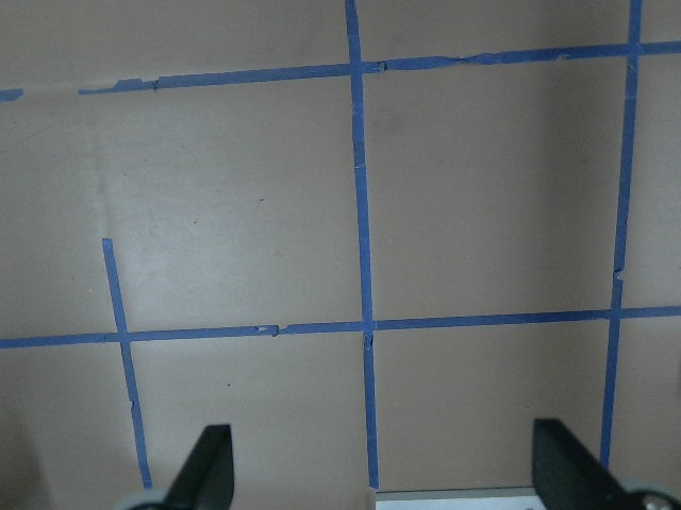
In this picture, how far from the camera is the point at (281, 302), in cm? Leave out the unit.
48.5
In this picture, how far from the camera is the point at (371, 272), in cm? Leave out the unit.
47.5
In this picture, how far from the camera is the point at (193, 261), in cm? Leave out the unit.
47.8
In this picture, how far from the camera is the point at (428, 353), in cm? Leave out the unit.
49.3
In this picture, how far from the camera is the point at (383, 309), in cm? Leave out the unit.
48.3
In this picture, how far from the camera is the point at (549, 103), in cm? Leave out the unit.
43.3
